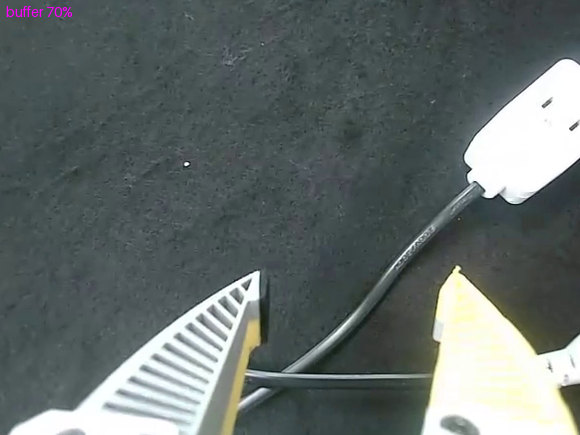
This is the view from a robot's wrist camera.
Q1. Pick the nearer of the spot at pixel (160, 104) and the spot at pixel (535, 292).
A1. The spot at pixel (535, 292)

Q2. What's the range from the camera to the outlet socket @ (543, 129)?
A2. About 15.6 centimeters

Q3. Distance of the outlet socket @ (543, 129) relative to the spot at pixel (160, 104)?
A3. About 14.8 centimeters

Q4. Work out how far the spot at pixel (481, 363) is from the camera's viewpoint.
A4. About 9.2 centimeters

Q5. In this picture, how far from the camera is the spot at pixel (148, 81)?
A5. About 19.6 centimeters

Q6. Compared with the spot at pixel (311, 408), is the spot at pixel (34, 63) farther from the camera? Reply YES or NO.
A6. YES

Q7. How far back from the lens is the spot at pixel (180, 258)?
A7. About 17.5 centimeters

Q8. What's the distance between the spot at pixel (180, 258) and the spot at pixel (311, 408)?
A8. About 7.2 centimeters

